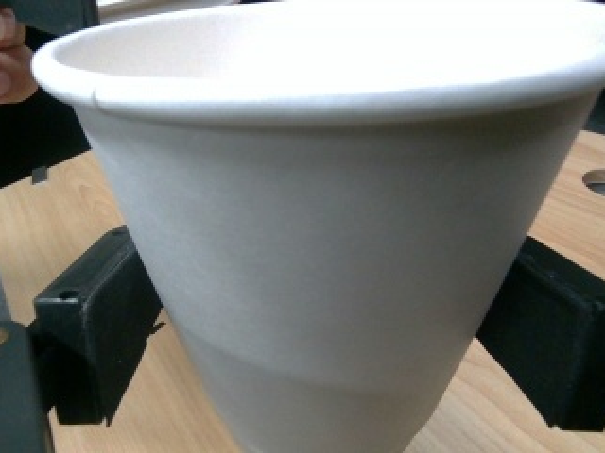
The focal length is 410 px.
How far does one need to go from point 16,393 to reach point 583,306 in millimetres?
83

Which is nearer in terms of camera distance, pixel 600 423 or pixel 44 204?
pixel 600 423

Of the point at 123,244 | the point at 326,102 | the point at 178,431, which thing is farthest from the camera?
the point at 178,431

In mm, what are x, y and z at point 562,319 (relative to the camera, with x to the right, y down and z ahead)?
(43, 16, 71)

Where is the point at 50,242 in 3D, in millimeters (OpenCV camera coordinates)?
(-279, 18, 431)

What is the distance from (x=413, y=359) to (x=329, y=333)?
1.7 centimetres

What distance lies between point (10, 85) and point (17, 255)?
0.348 m

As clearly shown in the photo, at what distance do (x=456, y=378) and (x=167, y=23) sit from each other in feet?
0.901

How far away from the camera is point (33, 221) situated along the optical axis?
18.39 inches

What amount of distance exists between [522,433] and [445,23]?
0.250m

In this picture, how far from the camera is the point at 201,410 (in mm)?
278

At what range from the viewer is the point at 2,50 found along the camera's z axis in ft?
0.472

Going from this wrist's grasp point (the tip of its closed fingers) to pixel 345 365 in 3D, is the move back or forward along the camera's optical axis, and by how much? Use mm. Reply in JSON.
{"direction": "back", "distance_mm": 50}

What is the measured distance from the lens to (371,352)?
0.061m

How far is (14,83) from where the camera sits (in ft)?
0.482

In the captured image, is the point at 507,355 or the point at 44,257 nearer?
the point at 507,355

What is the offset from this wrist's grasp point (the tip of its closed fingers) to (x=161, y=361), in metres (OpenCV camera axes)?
(-0.108, 0.097, 0.195)

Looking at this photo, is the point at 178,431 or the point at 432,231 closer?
the point at 432,231

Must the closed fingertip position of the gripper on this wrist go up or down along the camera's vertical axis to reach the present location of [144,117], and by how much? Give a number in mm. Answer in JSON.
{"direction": "up", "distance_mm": 18}

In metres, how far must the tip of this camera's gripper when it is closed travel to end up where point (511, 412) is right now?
0.223

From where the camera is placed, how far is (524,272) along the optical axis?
0.079 metres

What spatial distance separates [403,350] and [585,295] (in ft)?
0.104

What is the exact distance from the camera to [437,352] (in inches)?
2.71

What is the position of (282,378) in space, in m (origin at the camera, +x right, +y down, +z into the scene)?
(-0.003, 0.024, 0.065)

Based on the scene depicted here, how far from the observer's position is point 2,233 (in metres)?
0.455

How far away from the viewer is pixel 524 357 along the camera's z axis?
8.0 cm

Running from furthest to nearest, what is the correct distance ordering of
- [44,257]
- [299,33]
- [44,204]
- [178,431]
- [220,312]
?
[44,204] > [44,257] > [178,431] > [299,33] > [220,312]
